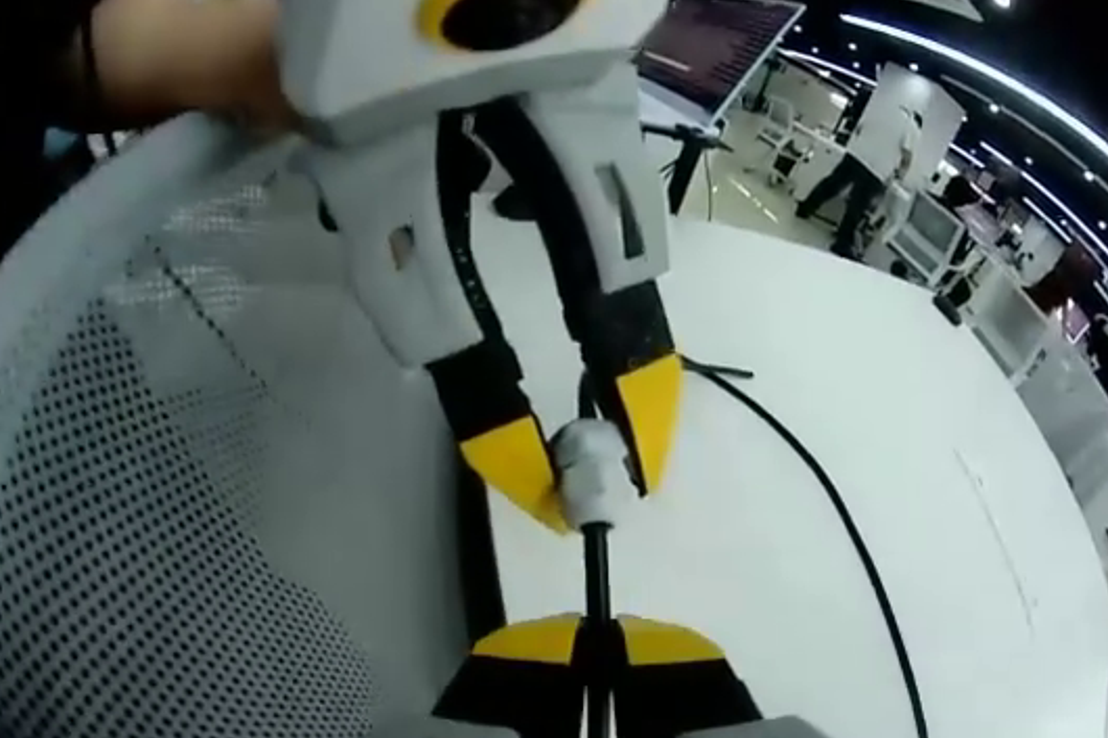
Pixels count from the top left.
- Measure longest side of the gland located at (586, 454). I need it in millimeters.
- That's around 28 millimeters.
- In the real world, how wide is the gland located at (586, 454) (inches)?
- Probably around 0.7 inches.
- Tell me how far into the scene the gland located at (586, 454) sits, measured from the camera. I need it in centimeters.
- The gland located at (586, 454) sits about 11.5 centimeters away.
